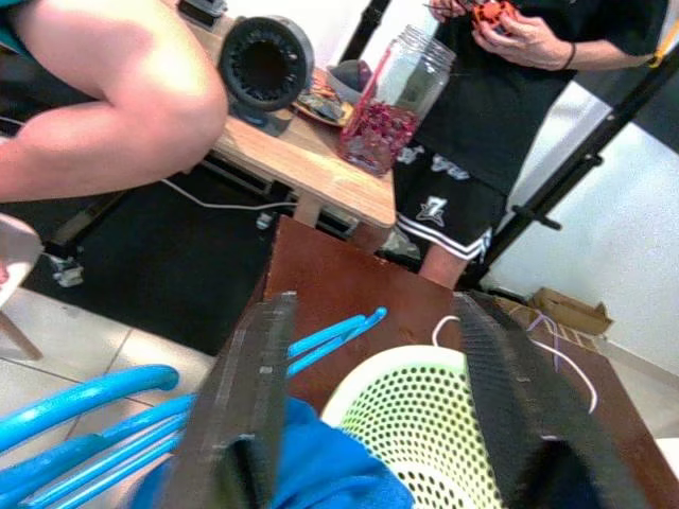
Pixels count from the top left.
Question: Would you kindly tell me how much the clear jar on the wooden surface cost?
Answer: Sorry, the photo can't tell me that.

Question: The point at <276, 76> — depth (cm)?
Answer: 74.2

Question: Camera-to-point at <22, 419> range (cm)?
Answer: 9.3

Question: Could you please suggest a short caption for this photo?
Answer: A gripper's view of a cluttered workspace

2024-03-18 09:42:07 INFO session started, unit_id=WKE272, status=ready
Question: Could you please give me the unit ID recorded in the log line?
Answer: WKE272

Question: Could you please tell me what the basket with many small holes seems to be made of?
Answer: Plastic, it seems

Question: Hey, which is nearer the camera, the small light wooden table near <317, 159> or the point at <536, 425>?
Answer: point at <536, 425>

